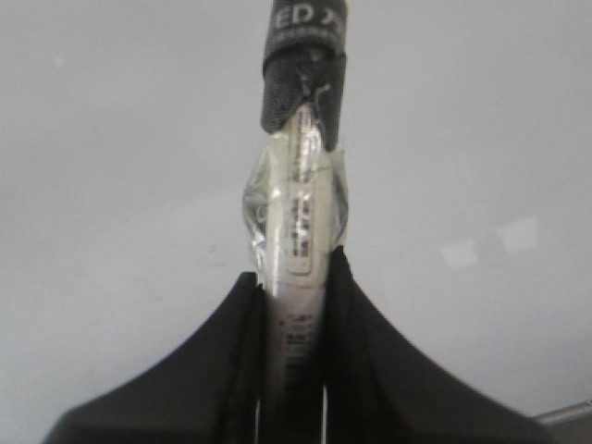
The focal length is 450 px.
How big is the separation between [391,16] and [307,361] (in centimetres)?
23.0

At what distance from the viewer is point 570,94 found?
0.300 metres

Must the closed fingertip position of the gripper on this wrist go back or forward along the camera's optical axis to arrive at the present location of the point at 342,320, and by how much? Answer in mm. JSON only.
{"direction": "back", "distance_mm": 28}

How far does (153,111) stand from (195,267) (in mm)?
120

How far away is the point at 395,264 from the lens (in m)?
0.347

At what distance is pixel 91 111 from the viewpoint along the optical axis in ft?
0.970

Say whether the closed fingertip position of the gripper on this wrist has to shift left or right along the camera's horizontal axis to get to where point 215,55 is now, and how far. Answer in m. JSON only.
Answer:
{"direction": "left", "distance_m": 0.049}

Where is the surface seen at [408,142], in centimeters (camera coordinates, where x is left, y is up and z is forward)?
(-7.5, 4.0, 30.7)

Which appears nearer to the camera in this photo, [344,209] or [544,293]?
[344,209]

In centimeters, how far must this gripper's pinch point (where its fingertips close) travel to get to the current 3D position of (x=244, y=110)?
20.5

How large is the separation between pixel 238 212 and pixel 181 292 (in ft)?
0.273

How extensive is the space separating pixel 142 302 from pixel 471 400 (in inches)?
13.08

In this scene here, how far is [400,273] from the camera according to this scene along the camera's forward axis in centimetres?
35.0

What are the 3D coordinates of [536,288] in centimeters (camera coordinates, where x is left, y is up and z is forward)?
(-18.8, -6.7, 36.2)

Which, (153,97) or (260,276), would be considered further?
(153,97)

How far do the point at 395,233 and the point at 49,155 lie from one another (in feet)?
0.807

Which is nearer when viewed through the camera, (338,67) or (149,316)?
(338,67)

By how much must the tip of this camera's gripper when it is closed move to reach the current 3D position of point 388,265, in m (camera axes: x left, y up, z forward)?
(-0.071, -0.015, 0.231)

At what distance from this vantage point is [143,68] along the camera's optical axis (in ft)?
0.933

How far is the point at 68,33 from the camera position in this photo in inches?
10.81

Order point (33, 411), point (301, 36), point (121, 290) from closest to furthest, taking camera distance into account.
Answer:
1. point (301, 36)
2. point (121, 290)
3. point (33, 411)

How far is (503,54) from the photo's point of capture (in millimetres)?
285

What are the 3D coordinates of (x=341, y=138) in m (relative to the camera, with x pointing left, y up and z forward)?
(-0.030, 0.043, 0.305)

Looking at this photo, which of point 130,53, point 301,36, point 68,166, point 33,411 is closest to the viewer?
point 301,36

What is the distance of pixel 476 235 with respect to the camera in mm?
339

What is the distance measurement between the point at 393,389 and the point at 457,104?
0.266m

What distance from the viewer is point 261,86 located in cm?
29.0
